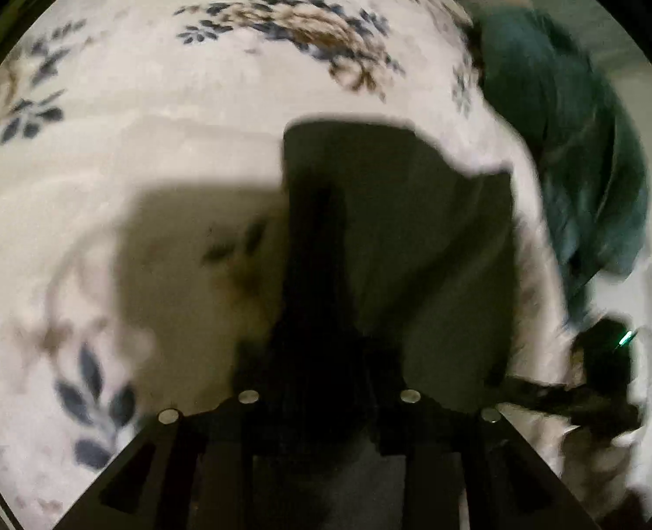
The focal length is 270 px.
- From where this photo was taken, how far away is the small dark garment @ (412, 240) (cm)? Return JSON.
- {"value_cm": 19.4}
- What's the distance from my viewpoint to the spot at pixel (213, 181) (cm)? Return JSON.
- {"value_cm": 13.7}
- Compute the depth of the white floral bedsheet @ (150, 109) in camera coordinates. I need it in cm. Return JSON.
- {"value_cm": 11.8}
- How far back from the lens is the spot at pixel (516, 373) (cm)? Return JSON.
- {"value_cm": 29.3}
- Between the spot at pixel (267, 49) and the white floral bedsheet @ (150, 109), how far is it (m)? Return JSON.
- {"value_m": 0.114}
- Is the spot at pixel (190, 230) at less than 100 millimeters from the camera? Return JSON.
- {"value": false}
